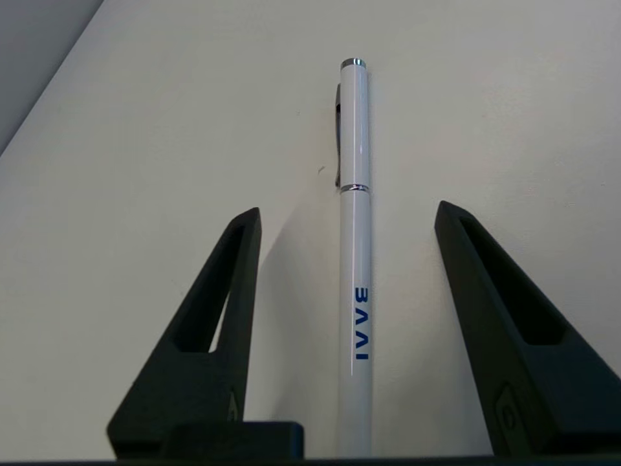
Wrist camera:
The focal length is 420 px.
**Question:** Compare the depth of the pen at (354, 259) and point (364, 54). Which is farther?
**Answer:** Point (364, 54)

